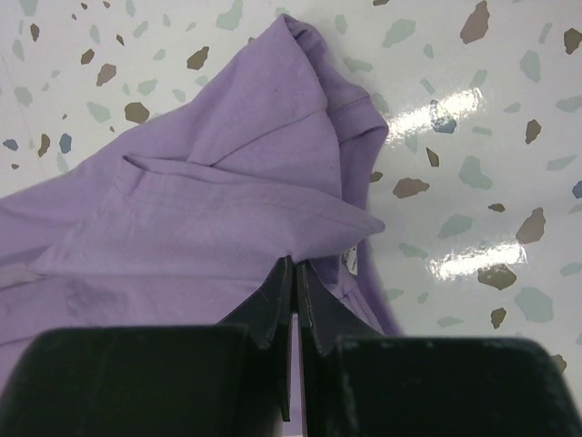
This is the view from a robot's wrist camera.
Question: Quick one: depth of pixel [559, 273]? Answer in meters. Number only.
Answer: 0.204

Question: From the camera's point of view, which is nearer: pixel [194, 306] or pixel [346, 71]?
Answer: pixel [346, 71]

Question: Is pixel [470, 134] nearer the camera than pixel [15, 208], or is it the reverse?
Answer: pixel [470, 134]

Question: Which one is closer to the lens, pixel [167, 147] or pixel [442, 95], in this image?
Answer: pixel [442, 95]

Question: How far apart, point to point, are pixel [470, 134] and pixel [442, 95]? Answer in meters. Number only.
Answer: 0.028

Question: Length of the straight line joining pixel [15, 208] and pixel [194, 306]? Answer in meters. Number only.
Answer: 0.174

